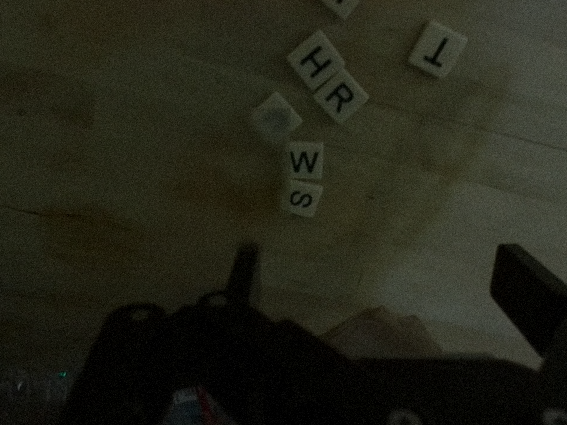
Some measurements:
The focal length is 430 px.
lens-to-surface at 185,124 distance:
8.2 in.
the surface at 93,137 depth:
8.4 in.
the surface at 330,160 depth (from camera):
8.5 in.
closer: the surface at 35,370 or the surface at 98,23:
The surface at 98,23.
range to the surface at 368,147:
8.3 in.
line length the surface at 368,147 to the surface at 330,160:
0.8 in.
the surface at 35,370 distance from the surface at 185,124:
6.1 in.
